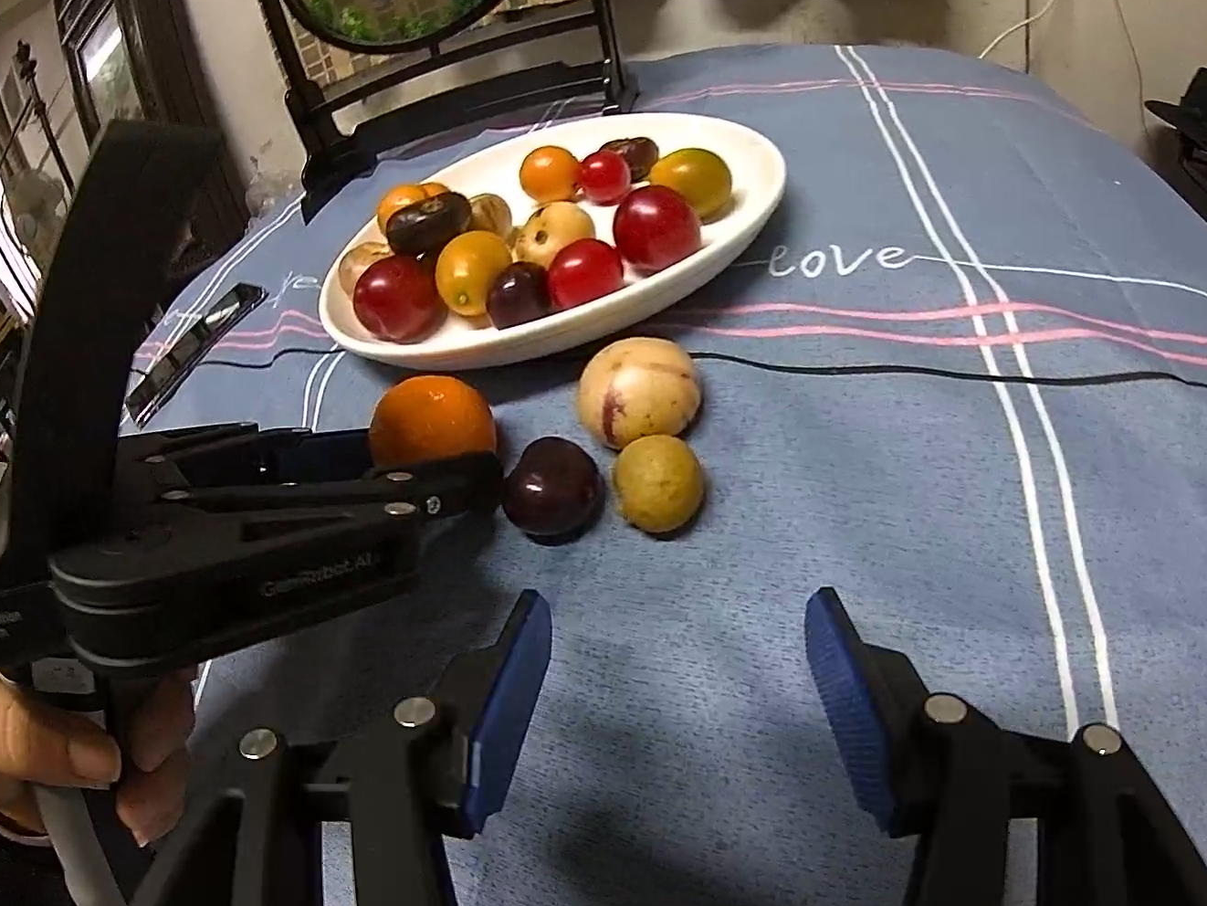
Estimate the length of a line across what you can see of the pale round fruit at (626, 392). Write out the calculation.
True span ≈ 4.0 cm
Opposite edges: (576, 405), (698, 375)
Span in pixels = √((698 − 576)² + (405 − 375)²) = 126 px
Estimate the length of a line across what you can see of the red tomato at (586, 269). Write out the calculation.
True span ≈ 3.1 cm
Opposite edges: (548, 285), (619, 256)
Span in pixels = √((619 − 548)² + (285 − 256)²) = 77 px
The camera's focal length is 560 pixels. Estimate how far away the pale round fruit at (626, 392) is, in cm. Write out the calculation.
Depth = focal length × true span / span in pixels = 560 × 4.0 / 126 = 17.8 cm
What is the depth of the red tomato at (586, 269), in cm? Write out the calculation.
Depth = focal length × true span / span in pixels = 560 × 3.1 / 77 = 22.5 cm
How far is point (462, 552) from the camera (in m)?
0.173
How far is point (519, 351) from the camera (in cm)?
19.4
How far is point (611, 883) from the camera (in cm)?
10.4
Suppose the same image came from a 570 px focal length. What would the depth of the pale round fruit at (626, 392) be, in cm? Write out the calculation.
Depth = focal length × true span / span in pixels = 570 × 4.0 / 126 = 18.1 cm
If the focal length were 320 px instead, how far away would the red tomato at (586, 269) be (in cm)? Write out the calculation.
Depth = focal length × true span / span in pixels = 320 × 3.1 / 77 = 12.9 cm
